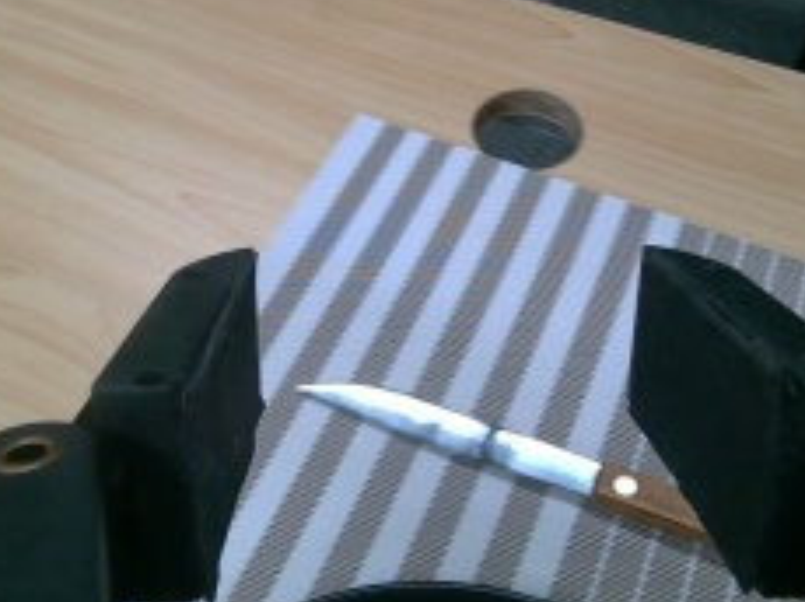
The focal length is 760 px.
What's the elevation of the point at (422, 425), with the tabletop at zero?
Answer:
0 millimeters.
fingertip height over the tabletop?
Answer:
161 millimeters.
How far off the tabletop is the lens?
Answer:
259 millimeters.
